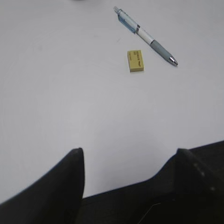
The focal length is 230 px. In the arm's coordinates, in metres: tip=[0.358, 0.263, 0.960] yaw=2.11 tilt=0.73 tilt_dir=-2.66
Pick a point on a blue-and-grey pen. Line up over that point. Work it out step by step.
Blue-and-grey pen: pixel (144, 35)
Spot straight below the gripper: (117, 180)
Offset right in the picture ≈ 0.039 m
Offset up in the picture ≈ 0.224 m
Picture right, in the arm's axes = (cos(yaw), sin(yaw)) = (cos(2.11), sin(2.11)) = (-0.513, 0.858)
Picture up, in the arm's axes = (-sin(yaw), cos(yaw)) = (-0.858, -0.513)
Move = offset right × picture right + offset up × picture up = 0.039 × (-0.513, 0.858) + 0.224 × (-0.858, -0.513) = (-0.212, -0.081) m
Target = tip + move = (0.358, 0.263) + (-0.212, -0.081) = (0.146, 0.182) m
Length of the move = √((-0.212)² + (-0.081)²) = 0.227 m
Lined up before moving (within 0.02 m)? 0.227 ≥ 0.02, so no
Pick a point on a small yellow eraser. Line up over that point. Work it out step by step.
Small yellow eraser: pixel (135, 61)
Spot straight below the gripper: (117, 180)
Offset right in the picture ≈ 0.024 m
Offset up in the picture ≈ 0.172 m
Picture right, in the arm's axes = (cos(yaw), sin(yaw)) = (cos(2.11), sin(2.11)) = (-0.513, 0.858)
Picture up, in the arm's axes = (-sin(yaw), cos(yaw)) = (-0.858, -0.513)
Move = offset right × picture right + offset up × picture up = 0.024 × (-0.513, 0.858) + 0.172 × (-0.858, -0.513) = (-0.160, -0.068) m
Target = tip + move = (0.358, 0.263) + (-0.160, -0.068) = (0.198, 0.195) m
Length of the move = √((-0.160)² + (-0.068)²) = 0.174 m
Lined up before moving (within 0.02 m)? 0.174 ≥ 0.02, so no
